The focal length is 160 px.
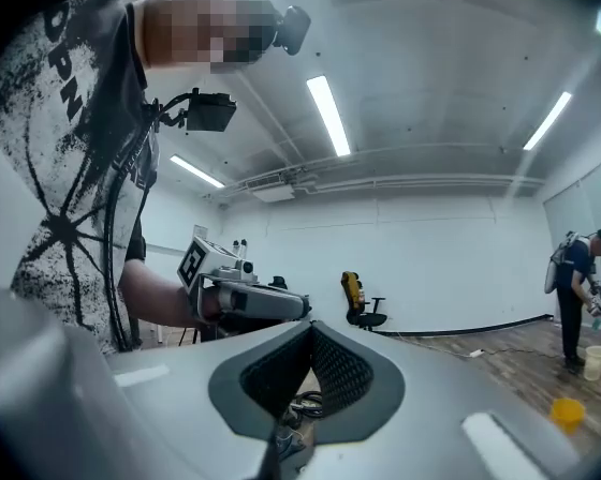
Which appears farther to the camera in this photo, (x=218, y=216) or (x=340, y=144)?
(x=218, y=216)

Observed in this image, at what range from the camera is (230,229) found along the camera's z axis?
5155 mm

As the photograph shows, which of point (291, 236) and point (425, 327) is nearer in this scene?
point (425, 327)

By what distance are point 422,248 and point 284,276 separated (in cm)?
299.6

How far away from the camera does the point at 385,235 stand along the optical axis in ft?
9.840

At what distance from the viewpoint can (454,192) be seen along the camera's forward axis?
2501 millimetres

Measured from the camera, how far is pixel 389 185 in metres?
2.988

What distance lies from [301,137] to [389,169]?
1855 mm

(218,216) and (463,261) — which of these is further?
(218,216)

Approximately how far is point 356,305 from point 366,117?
10.293 ft

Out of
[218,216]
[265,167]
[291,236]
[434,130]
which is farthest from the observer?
[218,216]

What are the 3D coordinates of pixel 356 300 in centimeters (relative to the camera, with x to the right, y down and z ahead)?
(96.7, 105.5, 259.3)

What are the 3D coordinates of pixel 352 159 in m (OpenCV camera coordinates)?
(1.002, -1.606, 2.899)

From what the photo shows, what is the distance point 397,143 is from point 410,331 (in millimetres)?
3387

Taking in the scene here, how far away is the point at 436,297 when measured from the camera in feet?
7.204

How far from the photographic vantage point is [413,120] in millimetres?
1893

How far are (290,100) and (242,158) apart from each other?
1605mm

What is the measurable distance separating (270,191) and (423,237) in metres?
3.472

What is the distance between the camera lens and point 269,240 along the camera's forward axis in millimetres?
4281

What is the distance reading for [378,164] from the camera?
2910 millimetres

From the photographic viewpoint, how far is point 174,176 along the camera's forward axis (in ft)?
11.609

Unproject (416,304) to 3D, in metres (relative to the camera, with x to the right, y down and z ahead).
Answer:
(2.038, 1.152, 2.321)

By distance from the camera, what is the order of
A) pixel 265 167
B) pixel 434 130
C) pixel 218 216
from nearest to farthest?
pixel 434 130, pixel 265 167, pixel 218 216
